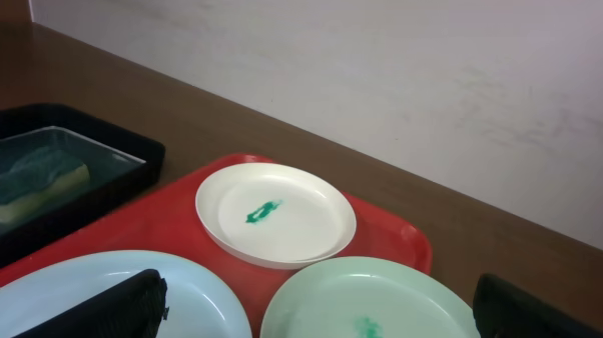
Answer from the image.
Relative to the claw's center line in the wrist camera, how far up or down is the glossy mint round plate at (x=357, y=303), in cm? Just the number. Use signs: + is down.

17.1

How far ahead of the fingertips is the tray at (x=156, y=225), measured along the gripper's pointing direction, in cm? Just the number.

20.7

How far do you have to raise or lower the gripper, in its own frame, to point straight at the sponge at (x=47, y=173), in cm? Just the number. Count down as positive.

6.9

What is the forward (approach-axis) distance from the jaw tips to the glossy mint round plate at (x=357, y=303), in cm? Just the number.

15.3

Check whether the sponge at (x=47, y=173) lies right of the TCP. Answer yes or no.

No.

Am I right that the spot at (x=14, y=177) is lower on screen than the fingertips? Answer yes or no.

No.

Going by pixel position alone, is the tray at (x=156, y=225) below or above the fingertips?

Above.

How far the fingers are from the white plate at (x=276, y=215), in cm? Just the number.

30.7

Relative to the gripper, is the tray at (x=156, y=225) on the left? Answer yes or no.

Yes.

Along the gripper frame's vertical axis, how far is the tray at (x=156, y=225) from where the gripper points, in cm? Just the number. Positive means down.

12.1

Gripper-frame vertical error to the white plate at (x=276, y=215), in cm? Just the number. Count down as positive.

14.6

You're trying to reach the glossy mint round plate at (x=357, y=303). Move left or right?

right

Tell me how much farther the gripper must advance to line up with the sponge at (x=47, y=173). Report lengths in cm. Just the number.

22.1

